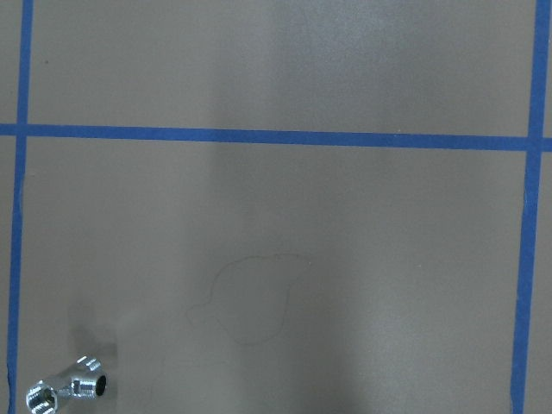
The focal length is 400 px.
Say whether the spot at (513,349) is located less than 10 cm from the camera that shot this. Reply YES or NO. NO
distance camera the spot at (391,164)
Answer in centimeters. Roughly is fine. 30 cm
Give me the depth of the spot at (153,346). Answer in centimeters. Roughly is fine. 32 cm
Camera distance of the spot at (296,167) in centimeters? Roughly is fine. 30 cm
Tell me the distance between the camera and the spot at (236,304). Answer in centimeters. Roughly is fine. 31 cm
